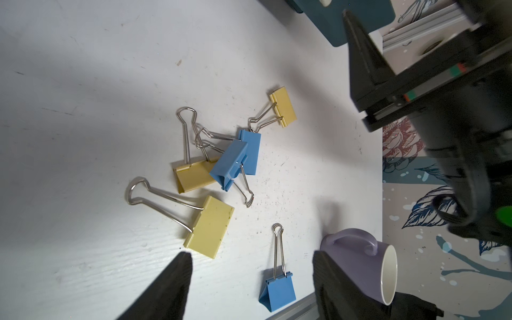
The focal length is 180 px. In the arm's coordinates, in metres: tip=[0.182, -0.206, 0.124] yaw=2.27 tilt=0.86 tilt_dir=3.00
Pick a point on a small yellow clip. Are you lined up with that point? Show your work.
Small yellow clip: at (284, 107)
Going straight down, the gripper lands at: (178, 215)
Error right in the image: about 0.146 m
Error up in the image: about 0.128 m
Image right, in the arm's axes = (cos(yaw), sin(yaw)) = (cos(2.27), sin(2.27)) = (-0.644, 0.765)
Image up, in the arm's axes = (-sin(yaw), cos(yaw)) = (-0.765, -0.644)
Move = error right * image right + error up * image up = 0.146 * (-0.644, 0.765) + 0.128 * (-0.765, -0.644) = (-0.192, 0.029) m
Target = tip + move = (0.182, -0.206) + (-0.192, 0.029) = (-0.010, -0.177) m
Distance to move = sqrt((-0.192)^2 + 0.029^2) = 0.194 m
Lined up (within 0.02 m)? 0.194 >= 0.02, so no
